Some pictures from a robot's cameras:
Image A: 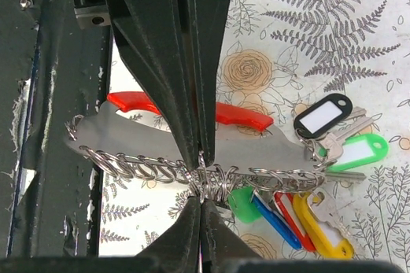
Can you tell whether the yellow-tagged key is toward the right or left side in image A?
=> Right.
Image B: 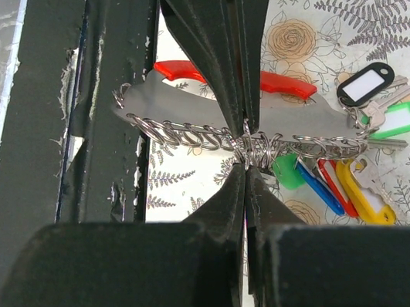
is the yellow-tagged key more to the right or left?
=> Right.
